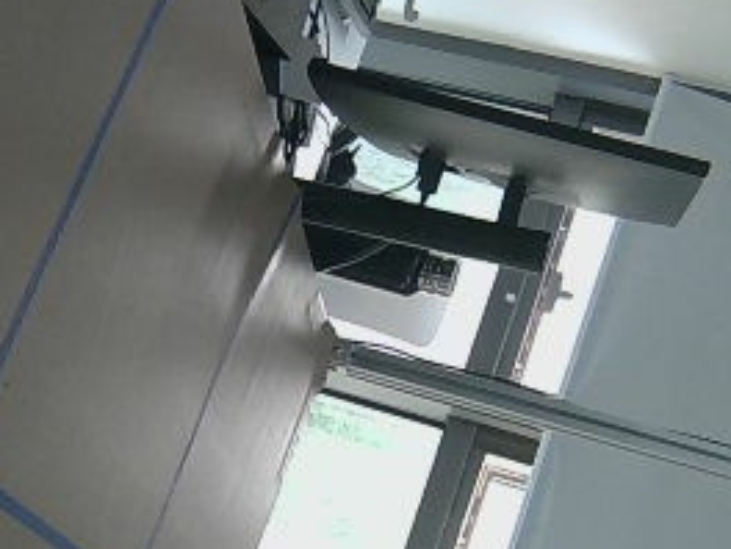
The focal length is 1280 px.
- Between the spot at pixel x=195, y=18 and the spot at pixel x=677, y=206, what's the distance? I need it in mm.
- Approx. 532 mm.
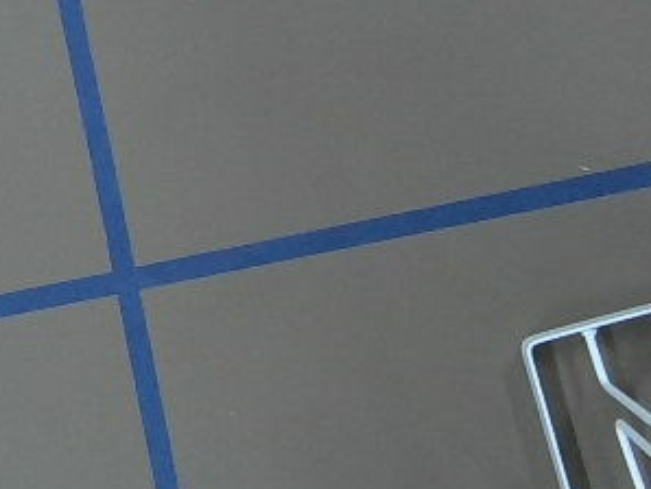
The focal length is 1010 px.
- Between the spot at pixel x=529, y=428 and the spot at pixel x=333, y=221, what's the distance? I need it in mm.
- Approx. 116 mm.
